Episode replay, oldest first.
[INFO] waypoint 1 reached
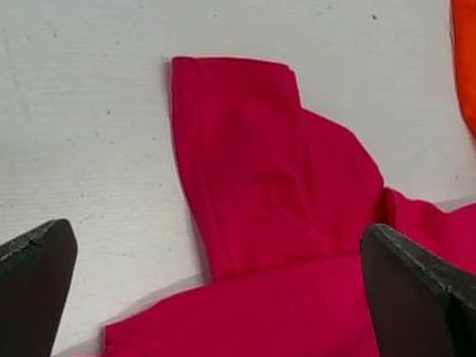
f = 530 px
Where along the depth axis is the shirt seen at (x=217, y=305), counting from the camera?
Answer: 13.9 in
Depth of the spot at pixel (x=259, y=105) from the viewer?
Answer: 16.1 in
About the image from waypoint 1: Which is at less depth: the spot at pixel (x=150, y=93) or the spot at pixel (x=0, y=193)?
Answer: the spot at pixel (x=0, y=193)
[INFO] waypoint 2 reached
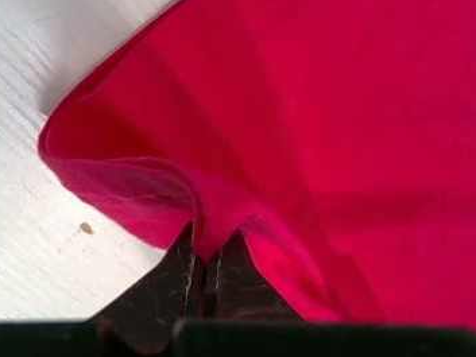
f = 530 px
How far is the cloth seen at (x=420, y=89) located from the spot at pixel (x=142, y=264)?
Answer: 5.7 in
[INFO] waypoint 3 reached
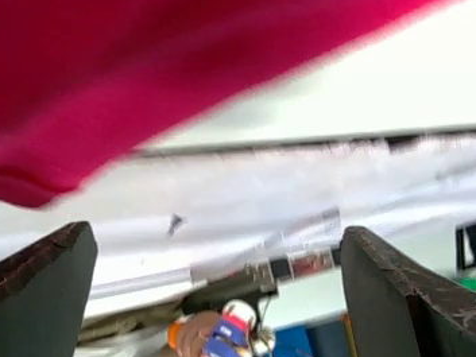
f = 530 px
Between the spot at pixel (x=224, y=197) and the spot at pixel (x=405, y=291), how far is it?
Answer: 6.5 in
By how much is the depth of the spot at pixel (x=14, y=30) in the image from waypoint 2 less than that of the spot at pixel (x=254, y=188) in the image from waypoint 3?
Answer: 3.0 in
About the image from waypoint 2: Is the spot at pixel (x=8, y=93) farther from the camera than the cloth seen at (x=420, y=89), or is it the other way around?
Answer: the cloth seen at (x=420, y=89)
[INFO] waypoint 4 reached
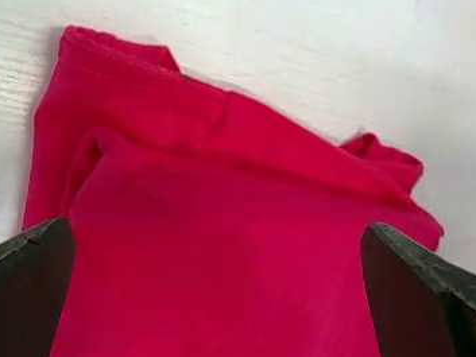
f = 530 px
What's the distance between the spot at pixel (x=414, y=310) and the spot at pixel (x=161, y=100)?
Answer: 5.7 in
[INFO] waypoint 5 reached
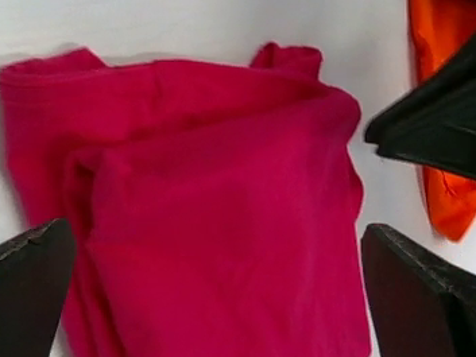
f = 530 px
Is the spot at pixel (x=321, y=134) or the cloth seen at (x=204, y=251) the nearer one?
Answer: the cloth seen at (x=204, y=251)
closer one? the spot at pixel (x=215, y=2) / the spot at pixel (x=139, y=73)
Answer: the spot at pixel (x=139, y=73)
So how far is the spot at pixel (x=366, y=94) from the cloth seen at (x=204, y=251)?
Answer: 8.9 in
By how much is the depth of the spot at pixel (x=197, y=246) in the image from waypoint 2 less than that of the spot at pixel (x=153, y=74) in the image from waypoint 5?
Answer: 5.3 in
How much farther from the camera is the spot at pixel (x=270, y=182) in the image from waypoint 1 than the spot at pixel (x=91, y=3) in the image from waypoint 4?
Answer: 7.0 in
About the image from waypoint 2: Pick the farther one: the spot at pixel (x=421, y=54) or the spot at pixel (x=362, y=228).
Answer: the spot at pixel (x=362, y=228)
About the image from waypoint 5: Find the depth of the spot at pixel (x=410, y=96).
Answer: 10.6 in
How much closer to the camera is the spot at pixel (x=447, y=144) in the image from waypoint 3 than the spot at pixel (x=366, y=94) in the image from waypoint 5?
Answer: 7.2 in
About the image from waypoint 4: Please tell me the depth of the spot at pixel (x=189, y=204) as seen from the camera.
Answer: 8.8 in
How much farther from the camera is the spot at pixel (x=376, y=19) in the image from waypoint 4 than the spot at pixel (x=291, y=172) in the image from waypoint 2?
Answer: 2.5 in
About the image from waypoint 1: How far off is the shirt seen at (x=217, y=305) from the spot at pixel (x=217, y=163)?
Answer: 4.0 in
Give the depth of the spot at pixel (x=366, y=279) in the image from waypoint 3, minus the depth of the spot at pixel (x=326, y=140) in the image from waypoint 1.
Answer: -12.6 in
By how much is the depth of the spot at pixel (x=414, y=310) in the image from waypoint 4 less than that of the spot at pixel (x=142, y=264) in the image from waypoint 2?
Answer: 5.2 in
